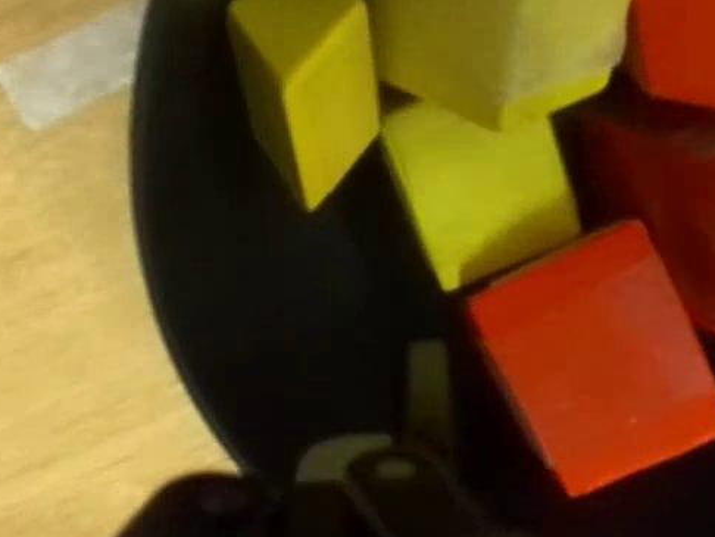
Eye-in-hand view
> Quick check: width of the red block (cm)?
Approximately 3.4 cm
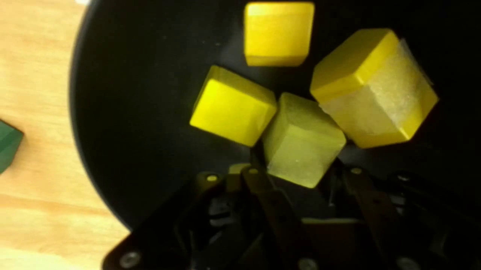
> Quick check: width of the golden-yellow cube at [370, 89] (cm)?
Approximately 3.9 cm
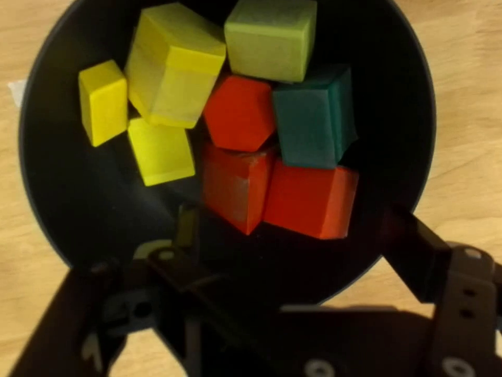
> Quick check: width of the dark green block at [305, 125] (cm)?
Approximately 3.8 cm
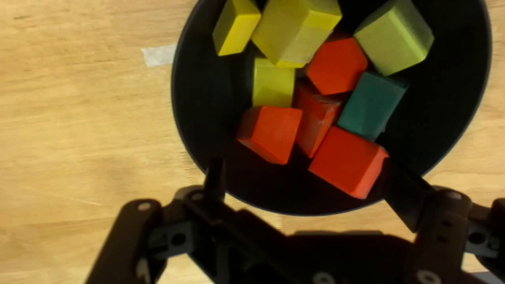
> Quick check: width of the green block at [371, 104] (cm)?
Approximately 2.8 cm
